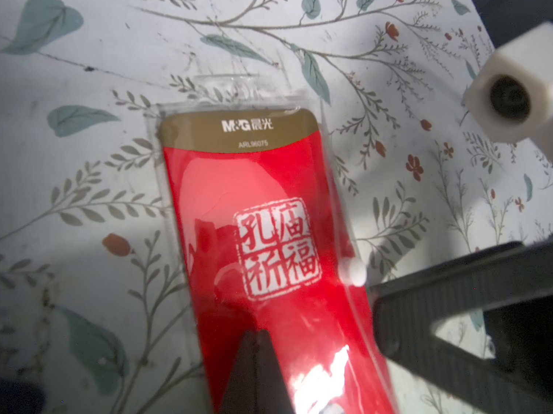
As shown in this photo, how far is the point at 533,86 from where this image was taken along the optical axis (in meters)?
0.103

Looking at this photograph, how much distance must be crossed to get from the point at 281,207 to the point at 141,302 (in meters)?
0.066

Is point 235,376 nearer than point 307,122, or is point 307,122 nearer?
point 235,376

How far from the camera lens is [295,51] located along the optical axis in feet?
0.485

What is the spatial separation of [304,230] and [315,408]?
68 mm

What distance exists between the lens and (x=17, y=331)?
2.74 inches

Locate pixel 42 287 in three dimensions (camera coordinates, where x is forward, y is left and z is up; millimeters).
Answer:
(74, 77, -25)

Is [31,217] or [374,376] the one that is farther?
[374,376]

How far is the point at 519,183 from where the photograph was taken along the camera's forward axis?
242 millimetres

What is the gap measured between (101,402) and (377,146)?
178 millimetres

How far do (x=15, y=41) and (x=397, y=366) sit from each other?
217 mm

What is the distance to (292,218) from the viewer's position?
11.4 centimetres

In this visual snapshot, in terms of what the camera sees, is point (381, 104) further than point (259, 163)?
Yes

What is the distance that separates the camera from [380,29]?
193 mm

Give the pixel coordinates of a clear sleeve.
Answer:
(264, 212)

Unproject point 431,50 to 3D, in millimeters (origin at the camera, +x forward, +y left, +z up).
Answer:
(222, -131, 126)

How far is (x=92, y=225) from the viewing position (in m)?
0.084

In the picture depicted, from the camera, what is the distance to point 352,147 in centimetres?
15.4
